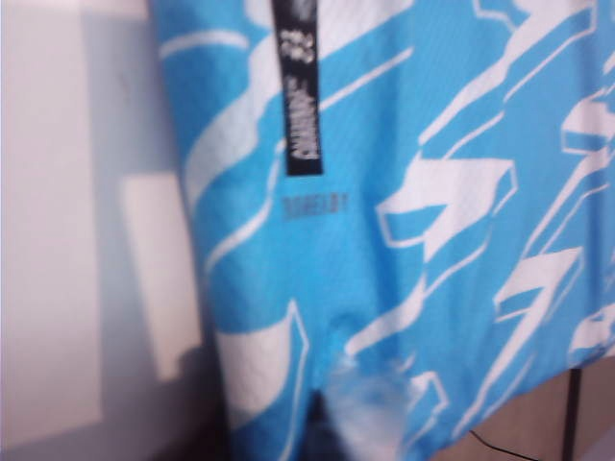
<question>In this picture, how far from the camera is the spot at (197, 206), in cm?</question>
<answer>7.9 cm</answer>
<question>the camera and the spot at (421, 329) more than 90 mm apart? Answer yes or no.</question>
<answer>Yes</answer>
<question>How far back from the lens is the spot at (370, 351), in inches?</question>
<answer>5.0 in</answer>
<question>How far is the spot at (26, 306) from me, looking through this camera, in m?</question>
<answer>0.077 m</answer>
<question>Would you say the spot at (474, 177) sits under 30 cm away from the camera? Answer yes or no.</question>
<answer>Yes</answer>
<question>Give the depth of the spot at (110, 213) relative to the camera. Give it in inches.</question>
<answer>3.3 in</answer>
